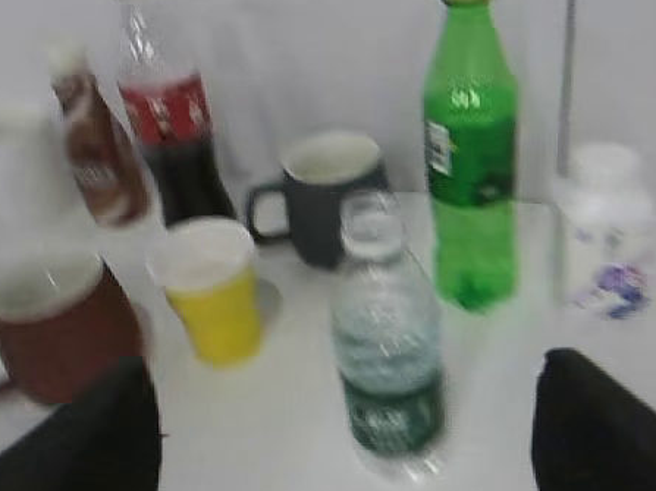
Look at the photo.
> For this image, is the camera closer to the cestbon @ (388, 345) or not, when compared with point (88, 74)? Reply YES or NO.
YES
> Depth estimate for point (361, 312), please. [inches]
around 13.7 inches
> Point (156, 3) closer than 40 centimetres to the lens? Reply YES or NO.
NO
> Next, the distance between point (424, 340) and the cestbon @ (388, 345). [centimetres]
around 2.0 centimetres
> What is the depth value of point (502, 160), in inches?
around 18.0 inches
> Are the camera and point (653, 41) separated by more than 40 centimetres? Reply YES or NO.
YES
